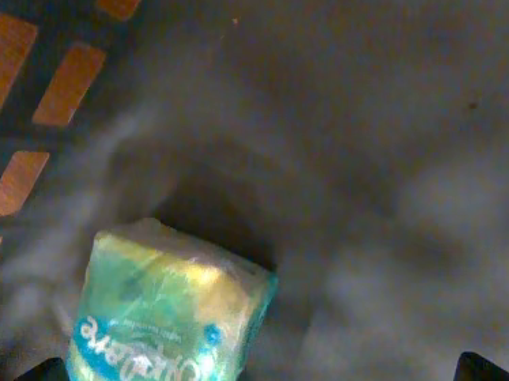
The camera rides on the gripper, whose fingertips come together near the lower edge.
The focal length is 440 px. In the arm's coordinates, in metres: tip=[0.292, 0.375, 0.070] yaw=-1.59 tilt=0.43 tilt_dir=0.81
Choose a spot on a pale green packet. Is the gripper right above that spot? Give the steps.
Pale green packet: pixel (177, 297)
Spot straight below the gripper: (311, 303)
Gap right in the picture ≈ -0.035 m
Gap up in the picture ≈ 0.005 m
Picture right, in the arm's axes = (cos(yaw), sin(yaw)) = (cos(-1.59), sin(-1.59)) = (-0.019, -1.000)
Picture up, in the arm's axes = (-sin(yaw), cos(yaw)) = (1.000, -0.019)
Move = gap right · picture right + gap up · picture up = -0.035 · (-0.019, -1.000) + 0.005 · (1.000, -0.019) = (0.006, 0.035) m
New position = tip + move = (0.292, 0.375) + (0.006, 0.035) = (0.298, 0.410) m
Length of the move = √(0.006² + 0.035²) = 0.036 m
Lined up (within 0.02 m)? 0.036 ≥ 0.02, so no
